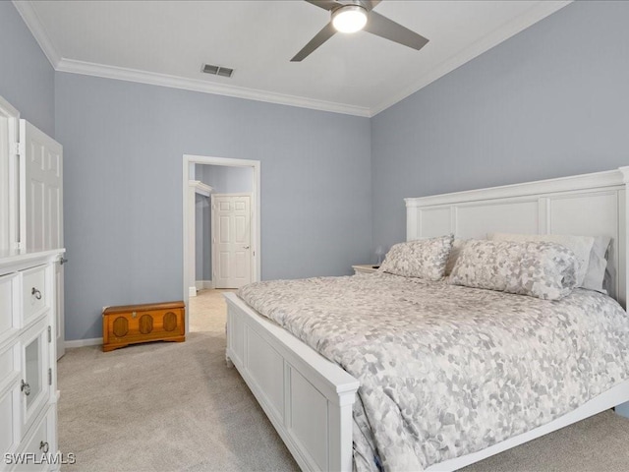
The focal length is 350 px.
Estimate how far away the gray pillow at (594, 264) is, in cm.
219.2
